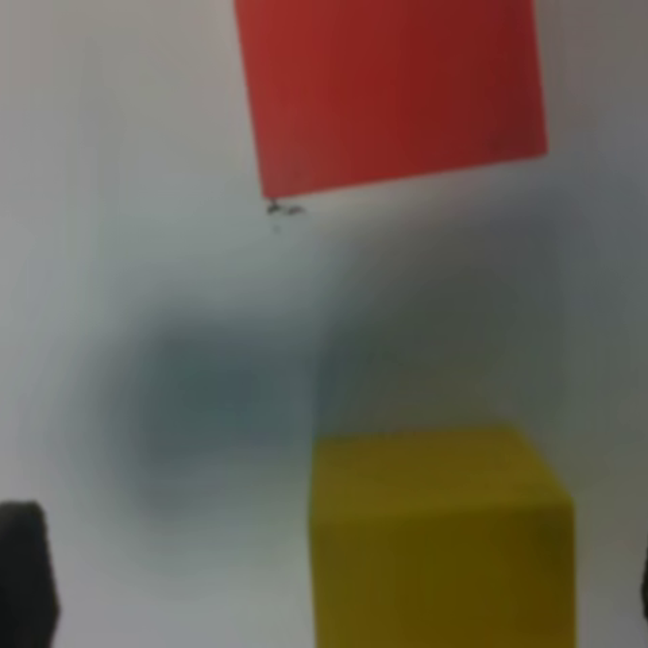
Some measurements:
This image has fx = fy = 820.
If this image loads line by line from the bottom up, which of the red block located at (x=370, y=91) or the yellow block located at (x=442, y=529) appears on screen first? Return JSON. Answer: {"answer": "the yellow block"}
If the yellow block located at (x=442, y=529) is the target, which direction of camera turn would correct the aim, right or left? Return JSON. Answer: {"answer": "right"}
